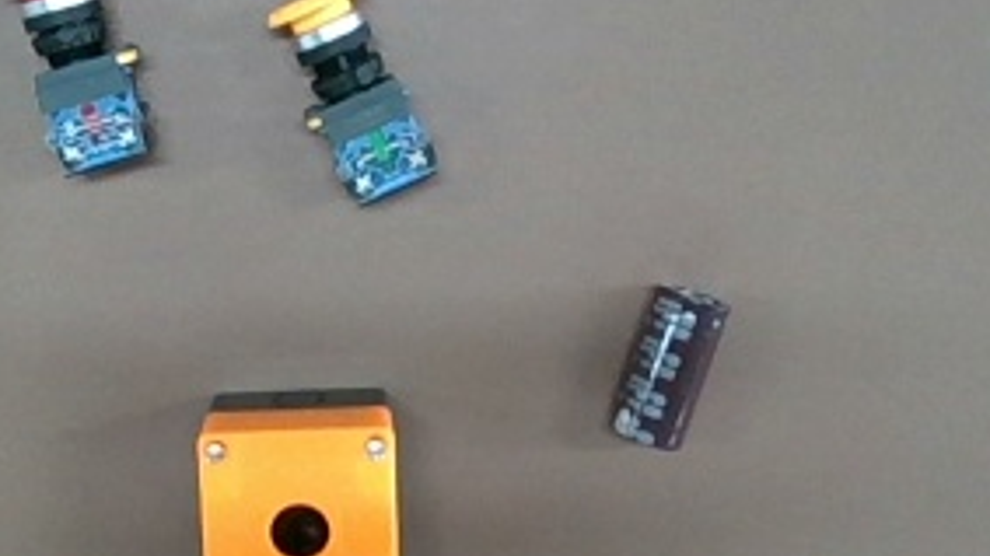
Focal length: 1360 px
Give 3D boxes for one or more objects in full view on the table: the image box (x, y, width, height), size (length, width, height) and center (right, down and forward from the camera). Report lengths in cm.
1. black cylindrical capacitor: [612, 283, 119, 168]; [6.4, 2.9, 2.9]; [6.7, 3.4, 54.9] cm

